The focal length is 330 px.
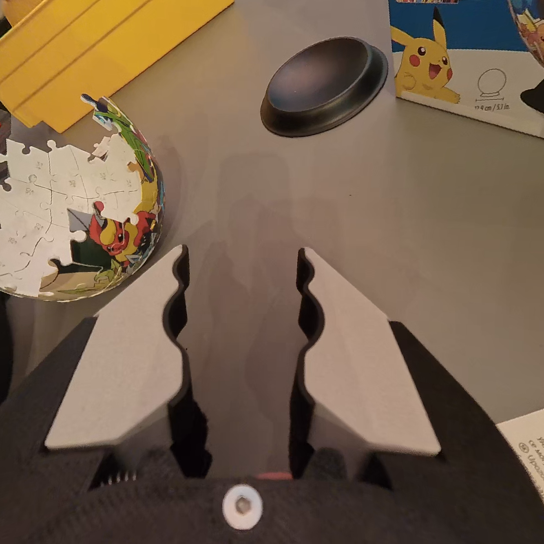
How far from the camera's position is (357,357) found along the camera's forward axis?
3.25 inches

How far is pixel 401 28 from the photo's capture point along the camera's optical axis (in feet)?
0.59

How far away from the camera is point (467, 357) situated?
139mm

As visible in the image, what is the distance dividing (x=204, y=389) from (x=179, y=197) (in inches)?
5.99

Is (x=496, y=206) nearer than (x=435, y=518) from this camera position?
No

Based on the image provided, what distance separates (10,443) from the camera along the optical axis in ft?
0.18

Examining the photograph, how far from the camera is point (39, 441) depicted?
0.187 ft

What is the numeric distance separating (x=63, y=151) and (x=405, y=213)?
0.24 m

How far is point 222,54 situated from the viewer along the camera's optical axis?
0.34 m

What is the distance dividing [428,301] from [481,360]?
3.0 centimetres

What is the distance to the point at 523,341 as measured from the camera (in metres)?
0.14

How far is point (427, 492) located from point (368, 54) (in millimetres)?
251

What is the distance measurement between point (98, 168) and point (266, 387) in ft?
0.65

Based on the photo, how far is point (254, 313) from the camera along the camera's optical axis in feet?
0.60

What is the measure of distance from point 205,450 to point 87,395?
0.11m

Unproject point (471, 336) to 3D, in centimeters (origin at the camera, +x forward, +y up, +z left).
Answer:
(14.2, -2.6, -8.0)

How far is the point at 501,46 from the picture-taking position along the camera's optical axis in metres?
0.15

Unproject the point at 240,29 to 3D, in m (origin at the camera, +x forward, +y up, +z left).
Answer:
(0.347, 0.251, 0.036)

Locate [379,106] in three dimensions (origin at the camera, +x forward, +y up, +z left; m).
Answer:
(0.222, 0.106, -0.067)
